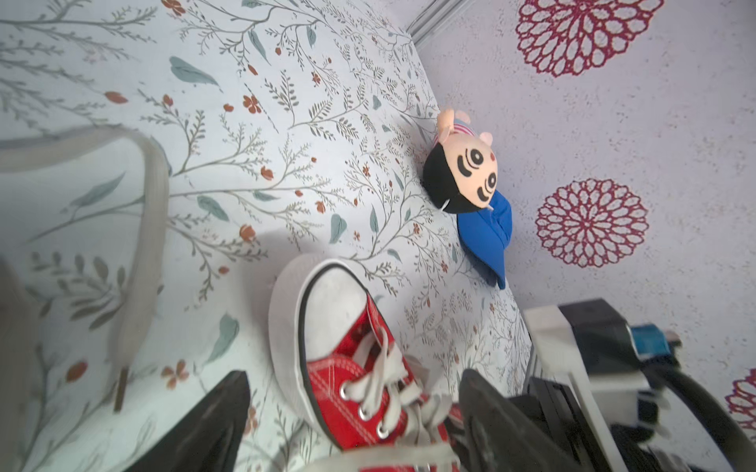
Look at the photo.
Would you say the plush toy at (460, 168) is wider than 230 mm? (yes/no)
Answer: no
